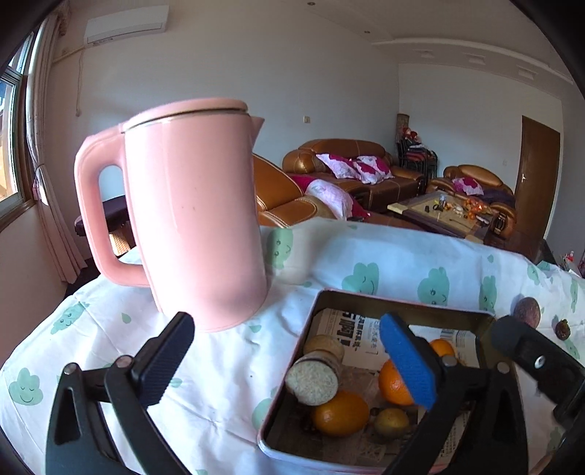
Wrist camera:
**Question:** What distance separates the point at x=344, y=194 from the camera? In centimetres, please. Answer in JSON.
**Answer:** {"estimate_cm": 129.3}

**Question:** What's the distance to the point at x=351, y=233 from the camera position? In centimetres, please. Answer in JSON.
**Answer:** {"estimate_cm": 27.8}

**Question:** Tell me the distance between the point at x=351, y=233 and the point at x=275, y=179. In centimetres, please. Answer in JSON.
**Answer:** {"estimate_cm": 88.0}

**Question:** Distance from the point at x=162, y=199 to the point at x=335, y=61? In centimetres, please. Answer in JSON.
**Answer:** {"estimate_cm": 345.5}

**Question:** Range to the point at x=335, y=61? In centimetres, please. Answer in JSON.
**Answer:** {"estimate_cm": 226.8}

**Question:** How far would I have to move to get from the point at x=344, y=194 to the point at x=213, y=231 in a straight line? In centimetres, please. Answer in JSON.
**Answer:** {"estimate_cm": 123.2}

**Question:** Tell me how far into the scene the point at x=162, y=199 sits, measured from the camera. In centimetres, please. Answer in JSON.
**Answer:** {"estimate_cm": 14.9}

